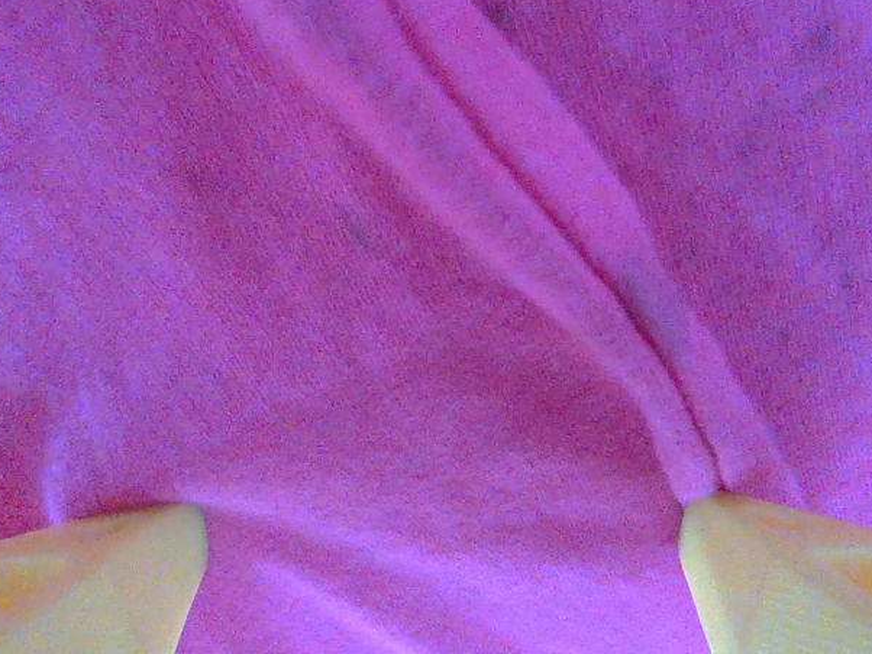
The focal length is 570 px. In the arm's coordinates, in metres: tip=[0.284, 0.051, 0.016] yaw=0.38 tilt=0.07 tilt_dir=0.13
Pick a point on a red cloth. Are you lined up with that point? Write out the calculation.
Red cloth: pixel (439, 271)
Where the gripper would land: (438, 523)
Offset right in the picture: about 0.000 m
Offset up in the picture: about 0.044 m
Picture right, in the arm's axes = (cos(yaw), sin(yaw)) = (cos(0.38), sin(0.38)) = (0.929, 0.371)
Picture up, in the arm's axes = (-sin(yaw), cos(yaw)) = (-0.371, 0.929)
Move = offset right * picture right + offset up * picture up = 0.000 * (0.929, 0.371) + 0.044 * (-0.371, 0.929) = (-0.016, 0.041) m
New position = tip + move = (0.284, 0.051) + (-0.016, 0.041) = (0.268, 0.092) m
Length of the move = sqrt((-0.016)^2 + 0.041^2) = 0.044 m
Lined up (within 0.02 m)? 0.044 >= 0.02, so no
